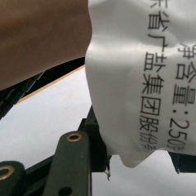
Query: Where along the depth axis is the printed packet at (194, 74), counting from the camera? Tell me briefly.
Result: Somewhere near 5.1 centimeters.
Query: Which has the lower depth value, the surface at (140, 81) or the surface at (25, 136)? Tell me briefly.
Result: Looks like the surface at (140, 81).
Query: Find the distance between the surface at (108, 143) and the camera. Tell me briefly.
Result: Approximately 7.7 centimeters.
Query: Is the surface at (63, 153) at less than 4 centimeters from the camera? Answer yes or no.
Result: no
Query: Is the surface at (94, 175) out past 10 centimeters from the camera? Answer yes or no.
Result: yes
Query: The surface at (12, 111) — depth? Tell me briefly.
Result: Somewhere near 37.1 centimeters.
